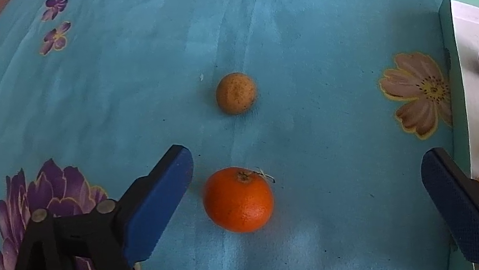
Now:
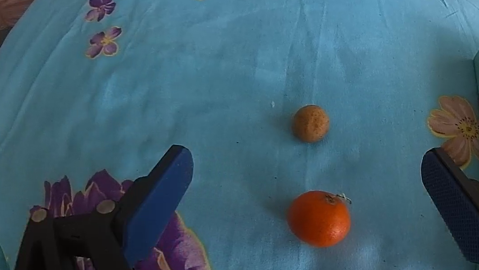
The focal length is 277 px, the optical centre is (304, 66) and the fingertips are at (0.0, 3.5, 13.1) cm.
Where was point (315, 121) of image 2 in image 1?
[235, 89]
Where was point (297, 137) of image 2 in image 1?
[222, 110]
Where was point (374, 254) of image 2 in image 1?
[312, 243]
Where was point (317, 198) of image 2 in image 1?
[228, 176]
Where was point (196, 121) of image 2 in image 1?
[127, 102]
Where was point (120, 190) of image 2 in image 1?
[63, 177]
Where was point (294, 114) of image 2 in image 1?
[218, 85]
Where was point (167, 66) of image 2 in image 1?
[105, 51]
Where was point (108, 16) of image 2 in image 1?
[60, 13]
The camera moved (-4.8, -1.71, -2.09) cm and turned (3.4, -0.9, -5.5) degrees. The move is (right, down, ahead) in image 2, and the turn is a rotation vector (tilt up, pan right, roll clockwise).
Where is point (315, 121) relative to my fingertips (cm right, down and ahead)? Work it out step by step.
Same point in image 1: (235, 89)
Lens distortion: small
Without the rotation = (235, 89) rotated by (-3.4, 0.9, 5.5) degrees = (237, 99)
Disparity in x = 237 - 315 = -78 px
Pixels from centre = 237 - 304 = -67 px
Depth = (focal length × move right - pixels from centre × move ahead) / disparity = (277 × (-4.8) - (-67) × (-2.09)) / (-78) = (-1329.6 - 140.03) / (-78) = -1469.63 / (-78) = 18.8 cm
Right of the camera = (x - centre x) × depth / focal length = (315 - 304) × 18.8 / 277 = 0.7 cm
Down from the camera = (y - centre y) × depth / focal length = (121 - 66) × 18.8 / 277 = 3.7 cm
From the fingertips = (right, down, depth) - fingertips = (0.7, 3.7, 18.8) - (0.0, 3.5, 13.1) = (0.7, 0.2, 5.7) cm
Between the fingers? no
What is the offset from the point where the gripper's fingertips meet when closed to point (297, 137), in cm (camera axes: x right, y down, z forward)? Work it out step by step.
Same point in image 1: (222, 110)
Lens distortion: small
Without the rotation = (222, 110) rotated by (-3.4, 0.9, 5.5) degrees = (221, 119)
Disparity in x = 221 - 297 = -76 px
Pixels from centre = 221 - 304 = -83 px
Depth = (focal length × move right - pixels from centre × move ahead) / disparity = (277 × (-4.8) - (-83) × (-2.09)) / (-76) = (-1329.6 - 173.47) / (-76) = -1503.07 / (-76) = 19.8 cm
Right of the camera ≈ -0.5 cm
Down from the camera ≈ 5.2 cm
From the fingertips = (right, down, depth) - fingertips = (-0.5, 5.2, 19.8) - (0.0, 3.5, 13.1) = (-0.5, 1.7, 6.7) cm
Between the fingers? no
